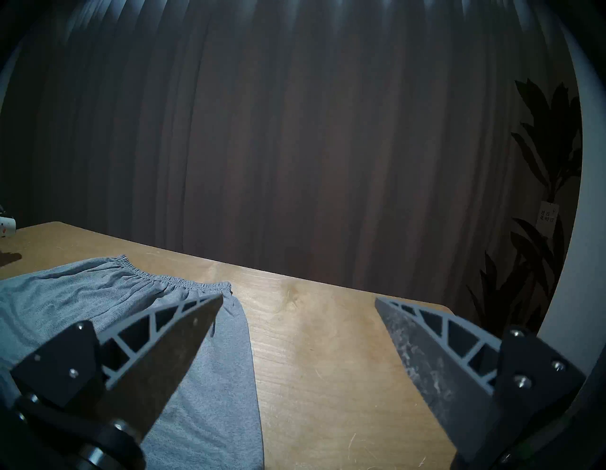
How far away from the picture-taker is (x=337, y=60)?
3.194ft

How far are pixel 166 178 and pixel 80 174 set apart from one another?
0.77 meters

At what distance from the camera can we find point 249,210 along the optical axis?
1186 mm

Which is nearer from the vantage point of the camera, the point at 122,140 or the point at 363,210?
the point at 363,210

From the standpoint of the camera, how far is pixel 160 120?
1.14 m

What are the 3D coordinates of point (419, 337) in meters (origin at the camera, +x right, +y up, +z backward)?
(0.042, -0.036, -0.075)

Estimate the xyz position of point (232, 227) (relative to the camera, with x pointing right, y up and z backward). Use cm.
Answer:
(-35.5, 3.4, -121.6)

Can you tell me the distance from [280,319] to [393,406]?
0.20 m

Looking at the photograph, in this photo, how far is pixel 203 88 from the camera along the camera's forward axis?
1099 millimetres

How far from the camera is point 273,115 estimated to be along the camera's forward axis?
1.08 m

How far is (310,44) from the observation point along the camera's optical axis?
988 millimetres

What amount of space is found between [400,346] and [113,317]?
0.34 m

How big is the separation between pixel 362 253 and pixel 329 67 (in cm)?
88.3

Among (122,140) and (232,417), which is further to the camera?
(122,140)

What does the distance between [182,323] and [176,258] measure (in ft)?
1.69

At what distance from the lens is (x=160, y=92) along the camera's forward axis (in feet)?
3.64

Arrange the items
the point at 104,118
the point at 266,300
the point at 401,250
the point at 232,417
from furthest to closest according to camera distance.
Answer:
the point at 104,118 > the point at 401,250 > the point at 266,300 > the point at 232,417

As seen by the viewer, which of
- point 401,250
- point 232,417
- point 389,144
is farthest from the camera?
point 401,250

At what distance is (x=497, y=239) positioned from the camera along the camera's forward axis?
0.97m

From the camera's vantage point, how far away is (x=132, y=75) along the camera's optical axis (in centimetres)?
111.7

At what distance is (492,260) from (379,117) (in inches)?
33.99

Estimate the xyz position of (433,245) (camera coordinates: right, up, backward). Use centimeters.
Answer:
(62.1, -5.2, -102.6)

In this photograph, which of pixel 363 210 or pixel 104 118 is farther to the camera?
pixel 104 118
